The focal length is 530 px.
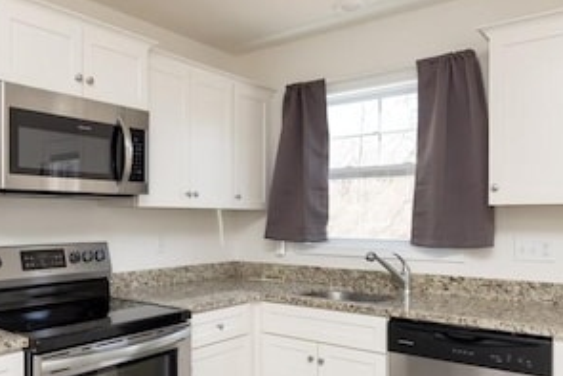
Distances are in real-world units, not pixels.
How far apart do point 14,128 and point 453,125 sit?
214cm

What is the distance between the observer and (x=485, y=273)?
115 inches

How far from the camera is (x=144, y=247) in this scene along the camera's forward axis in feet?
10.1

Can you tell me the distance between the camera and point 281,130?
3601 millimetres

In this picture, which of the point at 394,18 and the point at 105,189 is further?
the point at 394,18

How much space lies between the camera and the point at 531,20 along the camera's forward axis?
259 cm

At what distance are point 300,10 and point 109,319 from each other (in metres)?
2.06

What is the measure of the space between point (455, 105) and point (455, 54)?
0.88ft

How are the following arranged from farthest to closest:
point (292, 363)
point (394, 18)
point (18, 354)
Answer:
1. point (394, 18)
2. point (292, 363)
3. point (18, 354)

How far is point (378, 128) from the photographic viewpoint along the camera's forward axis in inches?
134

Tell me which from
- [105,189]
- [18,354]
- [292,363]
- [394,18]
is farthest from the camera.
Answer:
[394,18]

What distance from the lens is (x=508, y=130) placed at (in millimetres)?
2639

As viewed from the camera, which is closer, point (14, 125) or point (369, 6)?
point (14, 125)

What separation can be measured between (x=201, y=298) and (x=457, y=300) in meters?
1.30

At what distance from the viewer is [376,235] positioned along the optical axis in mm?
3336

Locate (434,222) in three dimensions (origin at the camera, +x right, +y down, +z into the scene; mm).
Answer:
(777, 191, 2955)

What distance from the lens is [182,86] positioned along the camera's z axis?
2.95 metres

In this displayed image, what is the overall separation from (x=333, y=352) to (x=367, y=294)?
2.13 ft

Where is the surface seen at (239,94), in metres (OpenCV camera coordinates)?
(-0.29, -0.58, 3.41)

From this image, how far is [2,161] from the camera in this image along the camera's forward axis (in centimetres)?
195

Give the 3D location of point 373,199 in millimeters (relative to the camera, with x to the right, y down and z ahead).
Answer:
(533, 80, 3386)

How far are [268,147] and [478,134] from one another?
4.43ft

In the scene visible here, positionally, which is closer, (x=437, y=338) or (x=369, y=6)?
(x=437, y=338)
